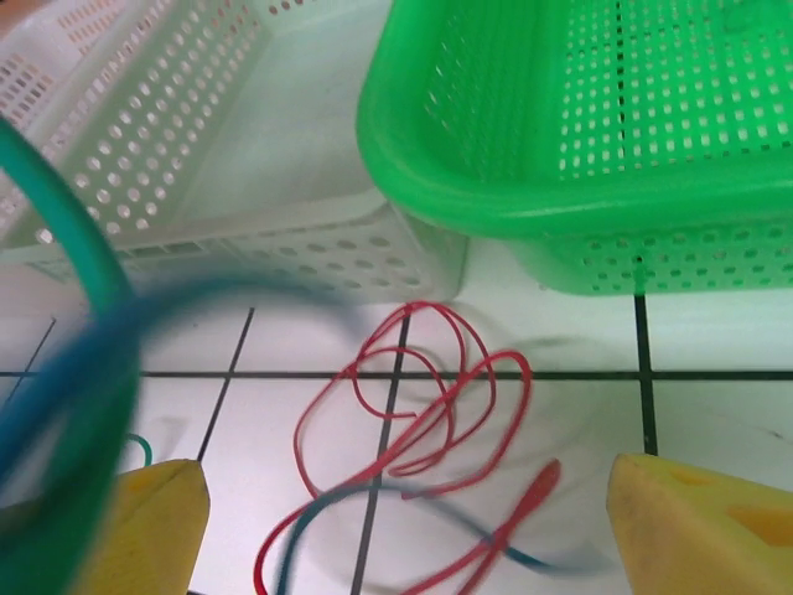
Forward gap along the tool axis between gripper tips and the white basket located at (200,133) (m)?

~0.339 meters

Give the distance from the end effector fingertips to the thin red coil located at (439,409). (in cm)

~10.9 centimeters

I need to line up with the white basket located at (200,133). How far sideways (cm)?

left 16.0 centimeters

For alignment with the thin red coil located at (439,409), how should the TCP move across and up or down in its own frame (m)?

right 0.015 meters; down 0.056 meters

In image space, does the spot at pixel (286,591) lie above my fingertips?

no

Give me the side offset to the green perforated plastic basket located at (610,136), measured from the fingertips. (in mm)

right 100 millimeters

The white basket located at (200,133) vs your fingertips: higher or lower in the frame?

higher

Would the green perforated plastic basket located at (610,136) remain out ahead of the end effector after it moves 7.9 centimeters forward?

yes

